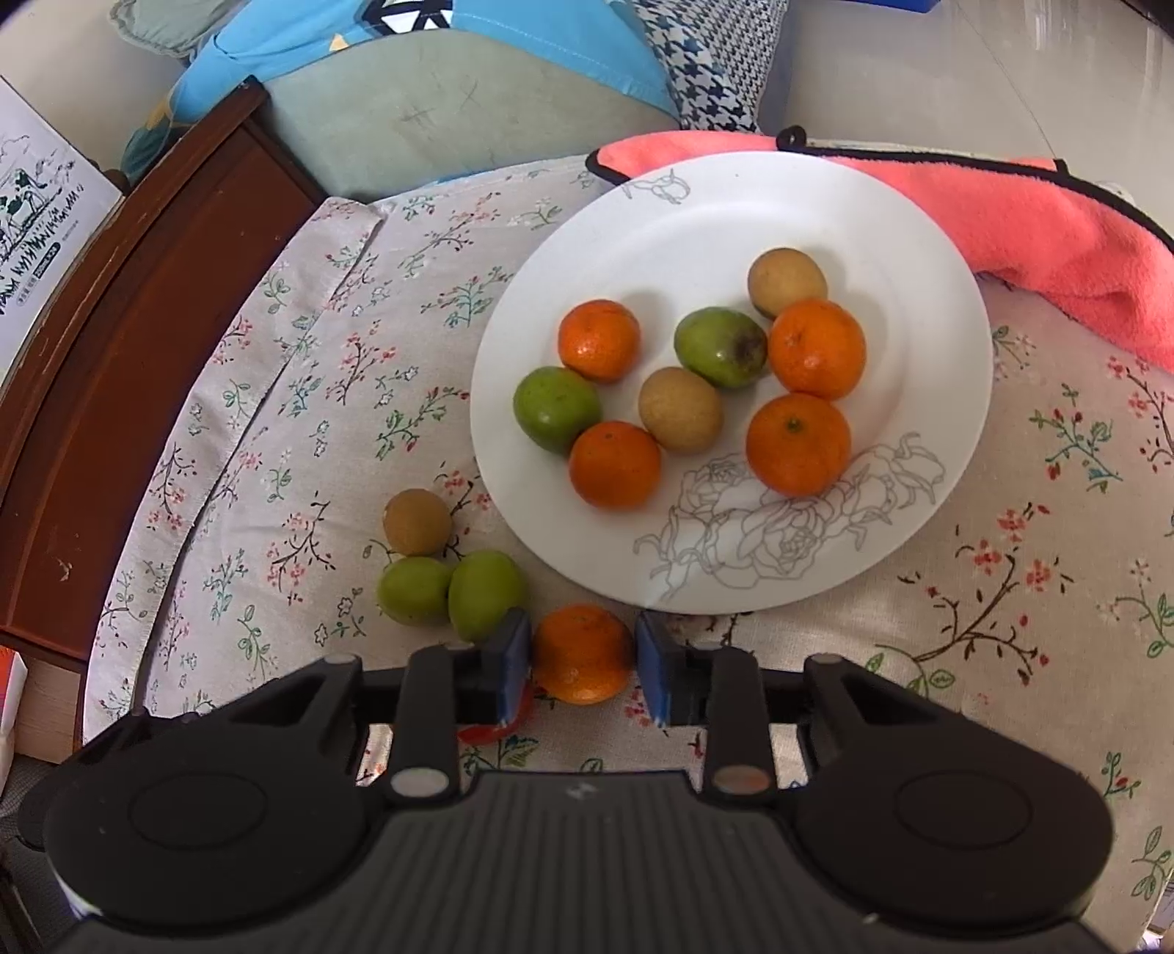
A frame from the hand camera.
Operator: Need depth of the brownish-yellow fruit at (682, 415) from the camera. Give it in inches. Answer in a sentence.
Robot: The estimated depth of the brownish-yellow fruit at (682, 415) from the camera is 6.7 inches.
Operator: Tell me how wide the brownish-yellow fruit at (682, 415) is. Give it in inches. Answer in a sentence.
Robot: For the brownish-yellow fruit at (682, 415), the width is 1.1 inches.
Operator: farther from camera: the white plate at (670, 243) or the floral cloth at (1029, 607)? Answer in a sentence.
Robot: Seen from the camera, of the white plate at (670, 243) and the floral cloth at (1029, 607) the further one is the white plate.
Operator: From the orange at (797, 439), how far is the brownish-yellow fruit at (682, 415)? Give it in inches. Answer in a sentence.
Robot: The distance of the orange at (797, 439) from the brownish-yellow fruit at (682, 415) is about 1.5 inches.
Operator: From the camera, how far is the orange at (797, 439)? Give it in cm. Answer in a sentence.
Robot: The distance from the camera to the orange at (797, 439) is 14.6 centimetres.
